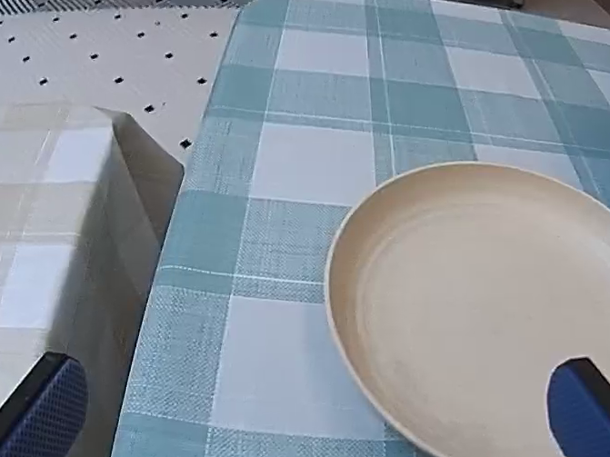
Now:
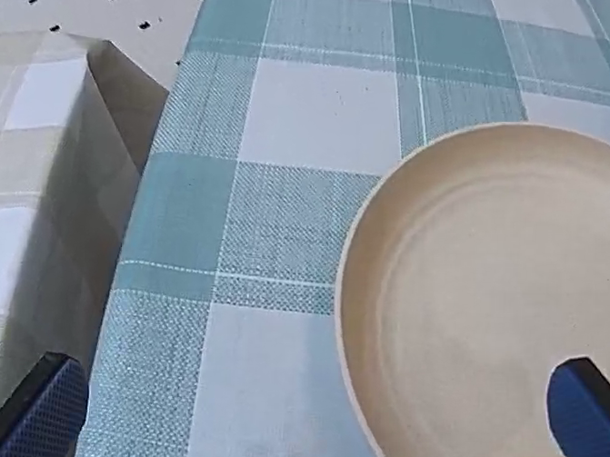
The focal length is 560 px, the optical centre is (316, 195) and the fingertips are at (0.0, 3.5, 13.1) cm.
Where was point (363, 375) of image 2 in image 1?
[350, 345]
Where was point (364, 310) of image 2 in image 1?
[347, 299]
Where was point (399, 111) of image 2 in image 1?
[374, 160]
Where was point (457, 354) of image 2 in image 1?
[425, 330]
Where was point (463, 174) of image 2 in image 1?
[425, 202]
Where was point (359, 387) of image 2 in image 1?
[349, 353]
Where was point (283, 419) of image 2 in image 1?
[288, 376]
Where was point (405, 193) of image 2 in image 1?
[378, 215]
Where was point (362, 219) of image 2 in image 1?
[342, 232]
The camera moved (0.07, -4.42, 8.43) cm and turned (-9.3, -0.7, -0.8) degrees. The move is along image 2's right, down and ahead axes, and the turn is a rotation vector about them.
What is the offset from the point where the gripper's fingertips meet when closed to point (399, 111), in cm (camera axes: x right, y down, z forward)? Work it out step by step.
In image 1: (374, 160)
Lens distortion: small
With the camera's turn undone = (374, 160) rotated by (9.3, 0.7, 0.8) degrees = (384, 68)
Parallax in y = 68 − 111 = -43 px
Pixels from centre = 68 − 195 = -127 px
Depth = (focal length × move down − pixels from centre × move ahead) / parallax = (560 × (-4.42) − (-127) × 8.43) / (-43) = (-2475.2 − (-1070.61)) / (-43) = -1404.59 / (-43) = 32.7 cm
Right of the camera = (x − centre x) × depth / focal length = (399 − 316) × 32.7 / 560 = 4.8 cm
Down from the camera = (y − centre y) × depth / focal length = (111 − 195) × 32.7 / 560 = -4.9 cm
From the fingertips = (right, down, depth) − fingertips = (4.8, -4.9, 32.7) − (0.0, 3.5, 13.1) = (4.8, -8.4, 19.6) cm
Between the fingers? no
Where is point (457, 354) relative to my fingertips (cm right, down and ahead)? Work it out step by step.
In image 1: (425, 330)
Lens distortion: small
With the camera's turn undone = (425, 330) rotated by (9.3, 0.7, 0.8) degrees = (428, 238)
Parallax in y = 238 − 354 = -116 px
Pixels from centre = 238 − 195 = 43 px
Depth = (focal length × move down − pixels from centre × move ahead) / parallax = (560 × (-4.42) − 43 × 8.43) / (-116) = (-2475.2 − 362.49) / (-116) = -2837.69 / (-116) = 24.5 cm
Right of the camera ≈ 6.5 cm
Down from the camera ≈ 7.3 cm
From the fingertips = (right, down, depth) − fingertips = (6.5, 7.3, 24.5) − (0.0, 3.5, 13.1) = (6.5, 3.8, 11.4) cm
Between the fingers? no
